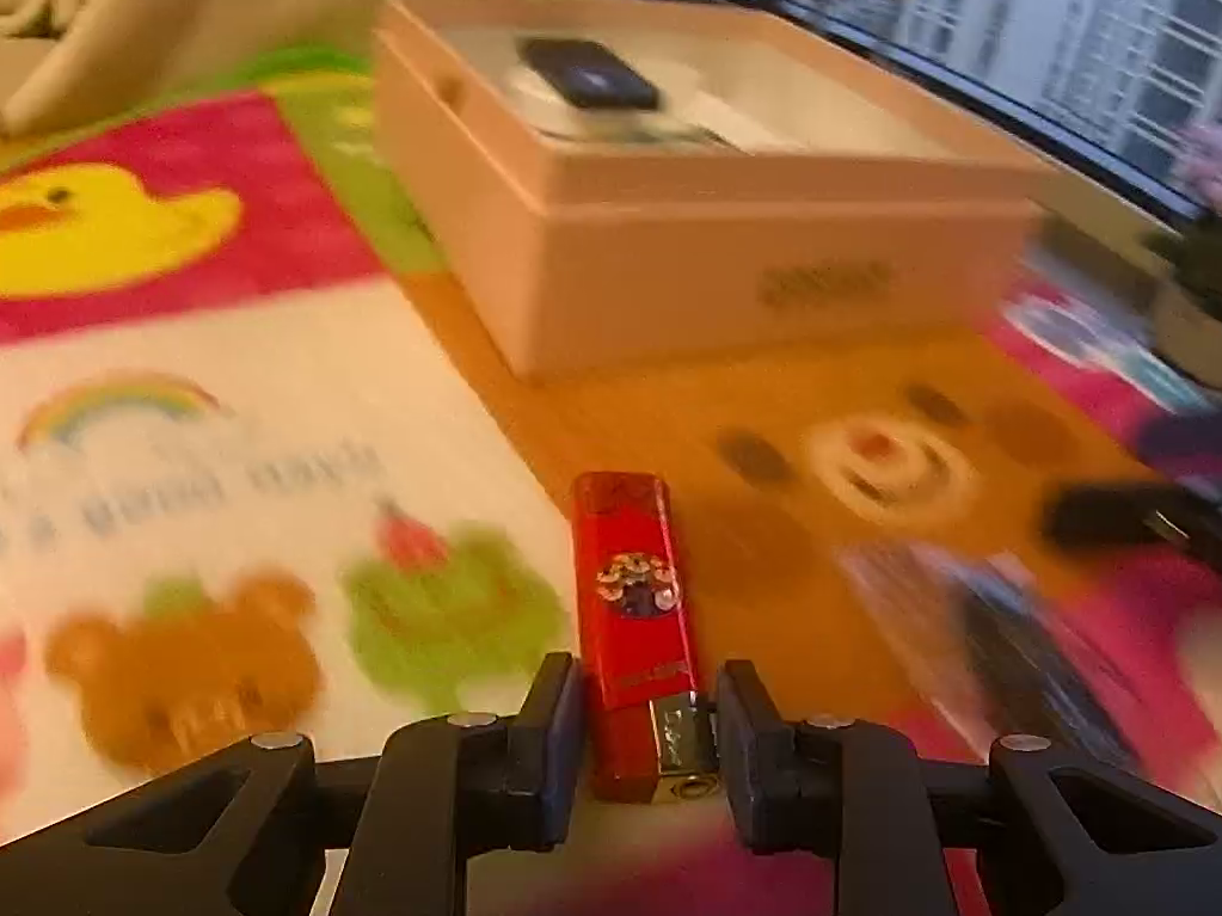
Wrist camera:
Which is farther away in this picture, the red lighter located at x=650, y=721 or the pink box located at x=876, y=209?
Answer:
It's the pink box.
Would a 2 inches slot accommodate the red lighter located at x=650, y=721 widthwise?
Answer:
yes
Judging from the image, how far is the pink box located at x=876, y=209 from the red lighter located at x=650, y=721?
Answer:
Around 186 millimetres, point to point.
